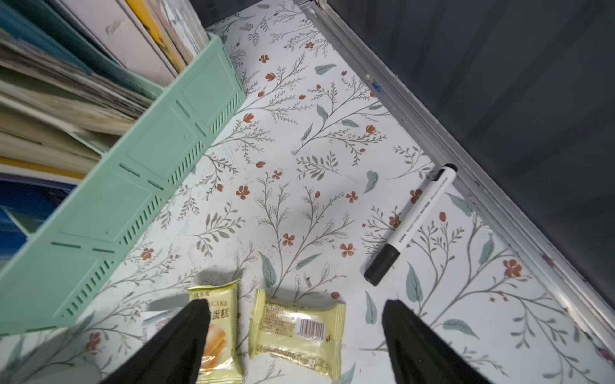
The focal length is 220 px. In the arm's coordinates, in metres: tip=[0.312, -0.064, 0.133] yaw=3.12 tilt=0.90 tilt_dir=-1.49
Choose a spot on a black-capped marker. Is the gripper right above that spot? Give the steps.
Black-capped marker: pixel (412, 226)
Spot straight below the gripper: (315, 302)
Error right in the picture ~ 0.097 m
Error up in the picture ~ 0.063 m
Picture right, in the arm's axes = (cos(yaw), sin(yaw)) = (cos(3.12), sin(3.12)) = (-1.000, 0.022)
Picture up, in the arm's axes = (-sin(yaw), cos(yaw)) = (-0.022, -1.000)
Move = error right * picture right + error up * picture up = 0.097 * (-1.000, 0.022) + 0.063 * (-0.022, -1.000) = (-0.098, -0.061) m
Target = tip + move = (0.312, -0.064) + (-0.098, -0.061) = (0.214, -0.125) m
Distance to move = sqrt((-0.098)**2 + (-0.061)**2) = 0.115 m
Lined up (within 0.02 m)? 0.115 >= 0.02, so no
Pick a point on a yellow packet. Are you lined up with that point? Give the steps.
Yellow packet: pixel (297, 327)
Spot straight below the gripper: (315, 302)
Error right in the picture ~ -0.019 m
Error up in the picture ~ -0.020 m
Picture right, in the arm's axes = (cos(yaw), sin(yaw)) = (cos(3.12), sin(3.12)) = (-1.000, 0.022)
Picture up, in the arm's axes = (-sin(yaw), cos(yaw)) = (-0.022, -1.000)
Move = error right * picture right + error up * picture up = -0.019 * (-1.000, 0.022) + (-0.020) * (-0.022, -1.000) = (0.019, 0.020) m
Target = tip + move = (0.312, -0.064) + (0.019, 0.020) = (0.331, -0.044) m
Distance to move = sqrt(0.019**2 + 0.020**2) = 0.028 m
Lined up (within 0.02 m)? 0.028 >= 0.02, so no
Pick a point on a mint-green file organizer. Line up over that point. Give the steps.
Mint-green file organizer: pixel (133, 186)
Spot straight below the gripper: (315, 302)
Error right in the picture ~ -0.186 m
Error up in the picture ~ 0.102 m
Picture right, in the arm's axes = (cos(yaw), sin(yaw)) = (cos(3.12), sin(3.12)) = (-1.000, 0.022)
Picture up, in the arm's axes = (-sin(yaw), cos(yaw)) = (-0.022, -1.000)
Move = error right * picture right + error up * picture up = -0.186 * (-1.000, 0.022) + 0.102 * (-0.022, -1.000) = (0.184, -0.106) m
Target = tip + move = (0.312, -0.064) + (0.184, -0.106) = (0.496, -0.170) m
Distance to move = sqrt(0.184**2 + (-0.106)**2) = 0.212 m
Lined up already (within 0.02 m)? 0.212 >= 0.02, so no
